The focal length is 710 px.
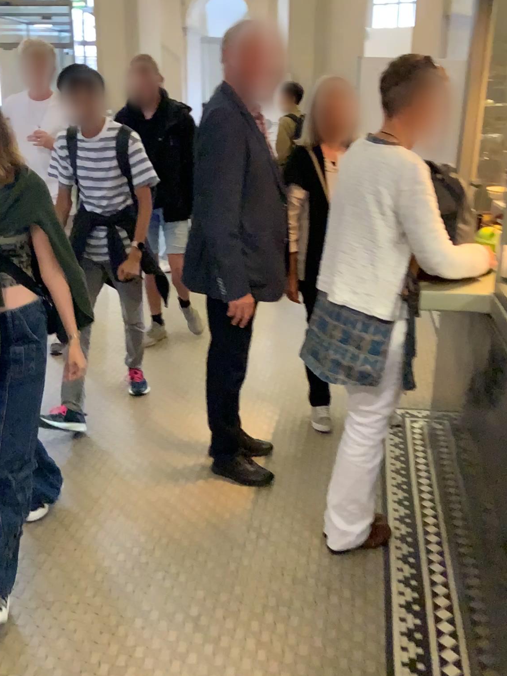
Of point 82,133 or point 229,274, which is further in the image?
point 82,133

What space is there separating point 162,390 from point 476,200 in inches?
85.3

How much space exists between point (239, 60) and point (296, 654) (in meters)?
1.98

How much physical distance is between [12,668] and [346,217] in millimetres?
1620

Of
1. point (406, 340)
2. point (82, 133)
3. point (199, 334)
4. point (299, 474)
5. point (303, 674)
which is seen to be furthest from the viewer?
point (199, 334)

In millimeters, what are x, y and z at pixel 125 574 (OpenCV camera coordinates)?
(-432, 801, 2393)

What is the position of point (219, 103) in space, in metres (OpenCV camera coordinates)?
(-0.12, -0.82, 2.52)

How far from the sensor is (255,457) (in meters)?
3.16

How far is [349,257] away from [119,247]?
5.18ft

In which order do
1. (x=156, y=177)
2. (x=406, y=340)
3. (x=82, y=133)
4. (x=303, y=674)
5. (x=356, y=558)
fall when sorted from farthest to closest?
1. (x=156, y=177)
2. (x=82, y=133)
3. (x=356, y=558)
4. (x=406, y=340)
5. (x=303, y=674)

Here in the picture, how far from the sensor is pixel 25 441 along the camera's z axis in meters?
2.24

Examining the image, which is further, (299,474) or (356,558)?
(299,474)

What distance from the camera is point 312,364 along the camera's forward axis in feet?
7.64

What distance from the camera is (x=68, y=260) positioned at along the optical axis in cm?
225

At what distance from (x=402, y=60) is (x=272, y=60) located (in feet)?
2.21

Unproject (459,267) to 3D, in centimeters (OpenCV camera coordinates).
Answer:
(61, -21, 210)

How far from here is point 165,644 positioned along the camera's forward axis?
208 centimetres

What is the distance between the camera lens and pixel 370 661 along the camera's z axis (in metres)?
2.01

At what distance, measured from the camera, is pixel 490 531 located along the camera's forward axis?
1781mm

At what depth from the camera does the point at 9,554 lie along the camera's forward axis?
211 centimetres

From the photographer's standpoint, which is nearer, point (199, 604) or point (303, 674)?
point (303, 674)

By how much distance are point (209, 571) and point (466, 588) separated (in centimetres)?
85

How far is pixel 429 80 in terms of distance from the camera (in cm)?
204
